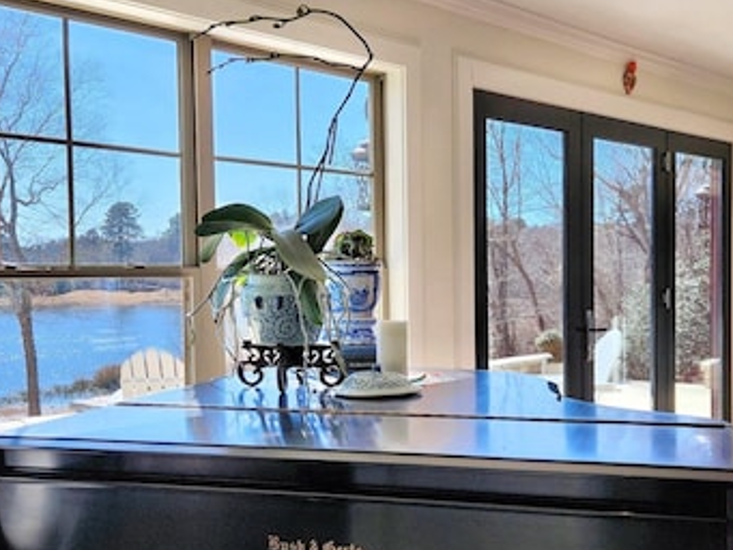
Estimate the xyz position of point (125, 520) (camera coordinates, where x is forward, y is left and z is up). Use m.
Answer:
(1.46, 0.42, -0.43)

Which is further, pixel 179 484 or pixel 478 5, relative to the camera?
pixel 478 5

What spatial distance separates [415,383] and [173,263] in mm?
1077

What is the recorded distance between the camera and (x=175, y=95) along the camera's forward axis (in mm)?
2901

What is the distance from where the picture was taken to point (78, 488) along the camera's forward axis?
1487mm

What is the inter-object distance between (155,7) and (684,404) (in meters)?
4.00

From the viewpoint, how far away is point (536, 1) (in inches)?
149

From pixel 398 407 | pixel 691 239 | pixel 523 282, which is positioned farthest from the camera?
pixel 691 239

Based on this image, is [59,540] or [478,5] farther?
[478,5]

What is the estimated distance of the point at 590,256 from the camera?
177 inches

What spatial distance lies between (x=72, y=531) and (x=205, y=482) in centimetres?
28

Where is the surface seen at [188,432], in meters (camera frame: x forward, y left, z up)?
(1.58, 0.34, -0.30)

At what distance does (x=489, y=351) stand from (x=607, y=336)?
39.3 inches

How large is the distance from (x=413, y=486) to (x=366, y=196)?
91.1 inches

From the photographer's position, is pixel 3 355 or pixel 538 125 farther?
pixel 538 125

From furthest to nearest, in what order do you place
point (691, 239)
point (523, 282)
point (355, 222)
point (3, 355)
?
point (691, 239) > point (523, 282) > point (355, 222) > point (3, 355)

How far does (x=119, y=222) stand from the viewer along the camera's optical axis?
108 inches

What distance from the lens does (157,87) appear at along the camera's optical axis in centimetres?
286

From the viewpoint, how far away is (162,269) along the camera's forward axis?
282 cm

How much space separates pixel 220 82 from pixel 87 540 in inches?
75.7

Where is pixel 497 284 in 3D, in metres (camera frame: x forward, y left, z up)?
(4.03, -0.64, -0.05)

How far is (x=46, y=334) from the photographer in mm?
2570

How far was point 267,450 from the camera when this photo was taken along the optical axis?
1.39m
